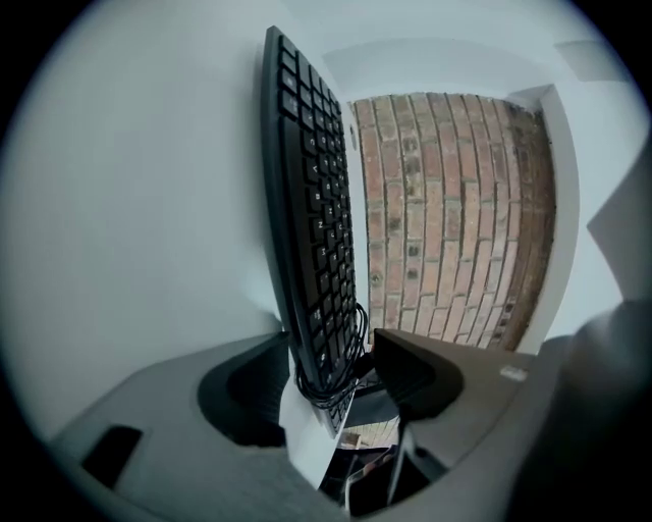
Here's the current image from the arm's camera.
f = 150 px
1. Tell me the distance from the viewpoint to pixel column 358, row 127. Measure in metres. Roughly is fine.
Approximately 0.42m.
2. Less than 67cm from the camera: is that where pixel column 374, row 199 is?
Yep.
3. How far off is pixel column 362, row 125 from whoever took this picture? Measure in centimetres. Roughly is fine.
Approximately 41cm.
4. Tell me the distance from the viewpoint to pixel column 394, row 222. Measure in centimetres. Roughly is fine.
Approximately 47cm.
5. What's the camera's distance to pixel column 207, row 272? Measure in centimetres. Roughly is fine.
Approximately 6cm.
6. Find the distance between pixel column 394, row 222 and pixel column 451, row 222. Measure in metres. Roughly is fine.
Approximately 0.19m.
